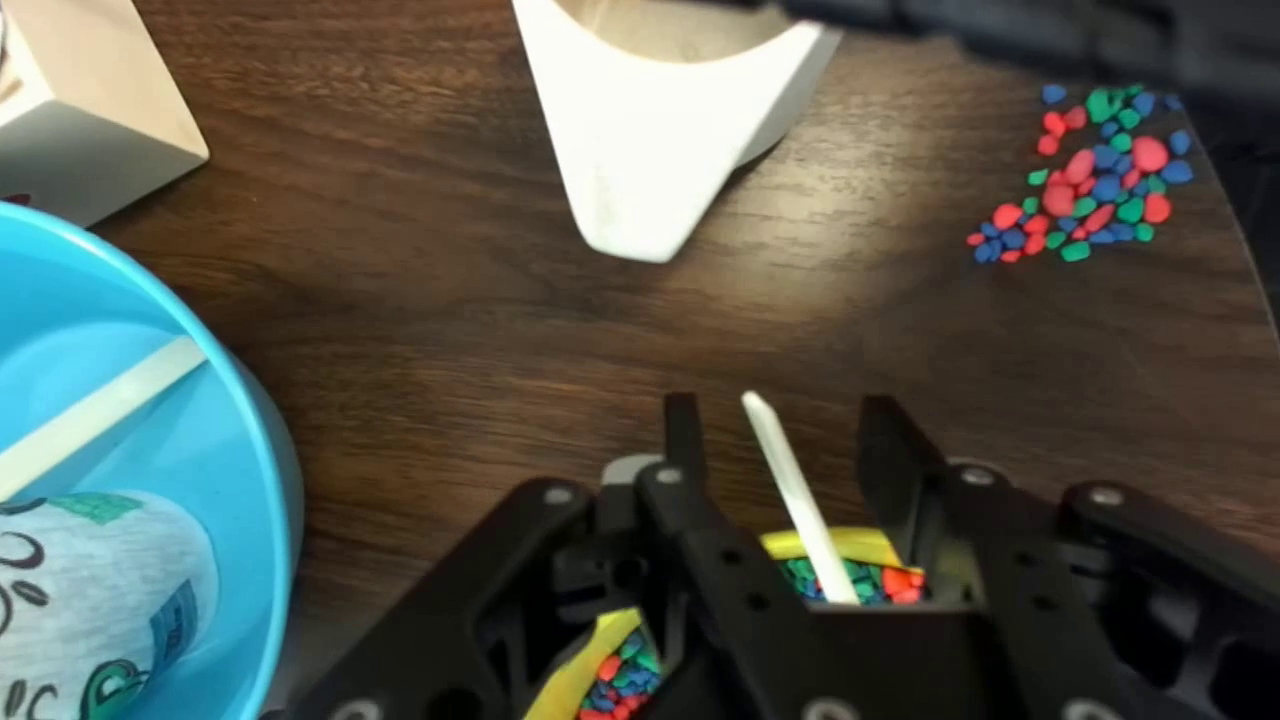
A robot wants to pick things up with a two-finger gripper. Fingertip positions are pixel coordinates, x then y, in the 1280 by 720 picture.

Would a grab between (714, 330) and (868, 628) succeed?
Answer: Yes

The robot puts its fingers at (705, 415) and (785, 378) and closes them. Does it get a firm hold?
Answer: Yes

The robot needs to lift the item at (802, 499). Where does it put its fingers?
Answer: [[731, 505], [841, 458]]

